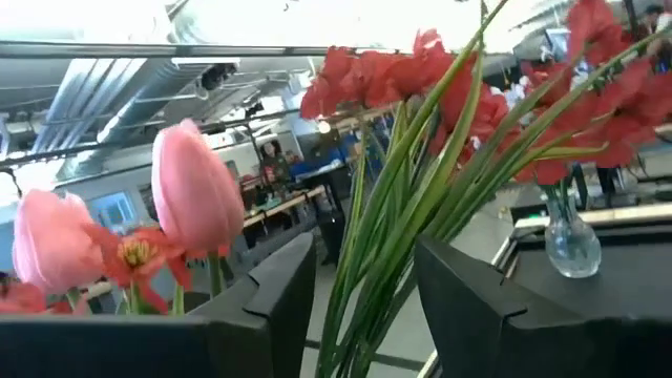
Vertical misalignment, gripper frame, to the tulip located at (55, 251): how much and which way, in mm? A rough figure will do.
19 down
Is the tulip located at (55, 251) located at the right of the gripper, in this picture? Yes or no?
No
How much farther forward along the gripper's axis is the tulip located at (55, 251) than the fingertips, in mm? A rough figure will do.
32
